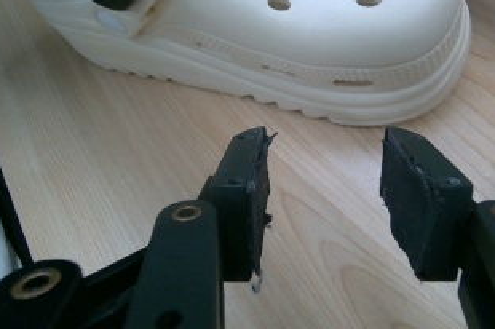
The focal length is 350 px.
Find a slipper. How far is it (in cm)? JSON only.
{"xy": [323, 29], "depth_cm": 14.5}
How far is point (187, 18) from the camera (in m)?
0.16
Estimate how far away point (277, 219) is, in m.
0.17
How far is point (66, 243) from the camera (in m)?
0.19
